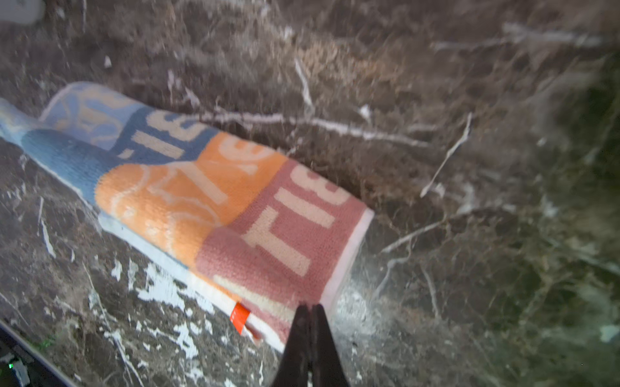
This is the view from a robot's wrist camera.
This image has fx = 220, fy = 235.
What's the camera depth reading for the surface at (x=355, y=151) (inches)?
6.3

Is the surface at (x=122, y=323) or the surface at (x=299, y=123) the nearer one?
surface at (x=299, y=123)

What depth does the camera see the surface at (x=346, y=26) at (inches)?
5.9

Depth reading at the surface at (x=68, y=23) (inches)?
9.0

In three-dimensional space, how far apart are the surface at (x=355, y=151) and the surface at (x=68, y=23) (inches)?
12.9

